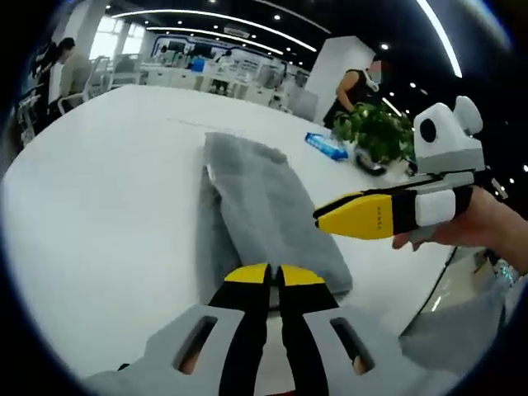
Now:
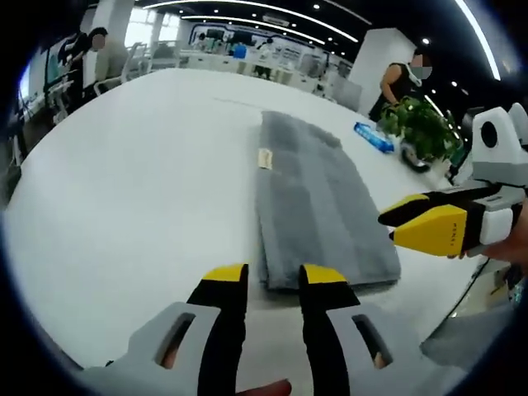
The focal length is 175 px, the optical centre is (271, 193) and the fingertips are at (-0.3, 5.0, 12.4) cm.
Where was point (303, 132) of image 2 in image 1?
[246, 151]
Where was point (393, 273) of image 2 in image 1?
[345, 283]
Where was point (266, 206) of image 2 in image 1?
[205, 228]
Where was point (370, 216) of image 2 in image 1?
[313, 229]
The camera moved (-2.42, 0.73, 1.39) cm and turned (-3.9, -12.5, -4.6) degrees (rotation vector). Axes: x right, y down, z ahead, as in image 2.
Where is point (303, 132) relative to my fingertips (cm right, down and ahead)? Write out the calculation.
Match in image 1: (246, 151)
Lens distortion: too large to triangulate
Depth ≈ 29.0 cm
Right of the camera ≈ 5.6 cm
Down from the camera ≈ -10.7 cm
Offset = (right, down, depth) - fingertips = (5.6, -10.7, 29.0) - (-0.3, 5.0, 12.4) = (5.9, -15.7, 16.6) cm
Between the fingers? no
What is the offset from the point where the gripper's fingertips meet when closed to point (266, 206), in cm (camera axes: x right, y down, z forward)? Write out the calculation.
Match in image 1: (205, 228)
Lens distortion: too large to triangulate
Depth ≈ 17.7 cm
Right of the camera = (x - centre x) × depth / focal length = (266 - 271) × 17.7 / 175 = -0.5 cm
Down from the camera = (y - centre y) × depth / focal length = (206 - 193) × 17.7 / 175 = 1.3 cm
Offset = (right, down, depth) - fingertips = (-0.5, 1.3, 17.7) - (-0.3, 5.0, 12.4) = (-0.2, -3.7, 5.3) cm
Between the fingers? no
